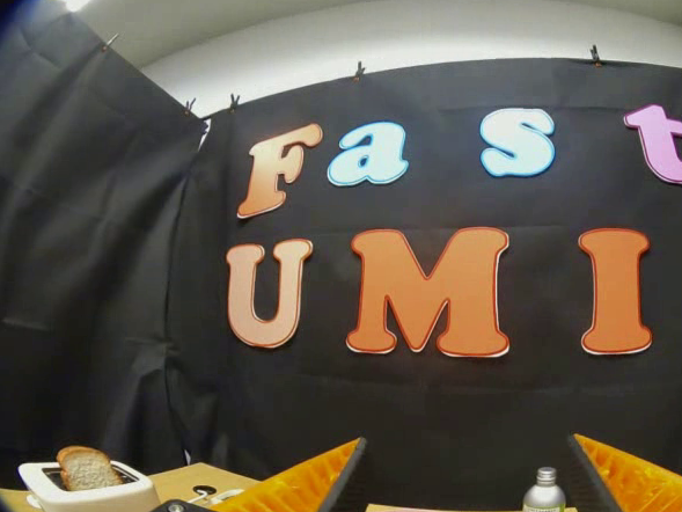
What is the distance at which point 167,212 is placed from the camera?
1301 millimetres

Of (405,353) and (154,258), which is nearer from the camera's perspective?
(405,353)

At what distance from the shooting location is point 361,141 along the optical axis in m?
1.074

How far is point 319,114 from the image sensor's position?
1207 mm

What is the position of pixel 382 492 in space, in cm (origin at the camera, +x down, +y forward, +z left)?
(62.0, 72.1, -4.8)

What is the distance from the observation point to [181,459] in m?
1.005

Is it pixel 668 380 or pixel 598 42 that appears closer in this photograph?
pixel 668 380

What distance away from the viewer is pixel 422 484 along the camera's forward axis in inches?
27.04

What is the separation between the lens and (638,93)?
0.752m

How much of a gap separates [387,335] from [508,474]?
44.5 centimetres

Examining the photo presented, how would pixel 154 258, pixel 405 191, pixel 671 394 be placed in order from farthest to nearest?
pixel 154 258 > pixel 405 191 > pixel 671 394

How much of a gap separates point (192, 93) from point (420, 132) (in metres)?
1.466

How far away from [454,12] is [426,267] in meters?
1.406

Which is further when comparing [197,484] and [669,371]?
[197,484]

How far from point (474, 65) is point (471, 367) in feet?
3.373

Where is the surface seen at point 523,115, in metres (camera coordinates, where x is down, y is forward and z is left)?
(-0.453, 0.879, -0.457)

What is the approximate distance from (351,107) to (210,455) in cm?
134.0

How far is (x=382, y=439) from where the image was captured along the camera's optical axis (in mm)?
764

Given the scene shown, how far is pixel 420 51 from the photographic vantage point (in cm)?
127.7

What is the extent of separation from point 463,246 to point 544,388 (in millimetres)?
400

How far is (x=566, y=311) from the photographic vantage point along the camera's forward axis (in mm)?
669

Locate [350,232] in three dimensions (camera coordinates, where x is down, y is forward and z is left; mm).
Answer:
(-69, 975, -22)

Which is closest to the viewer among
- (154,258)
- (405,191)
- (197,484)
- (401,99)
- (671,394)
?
(671,394)
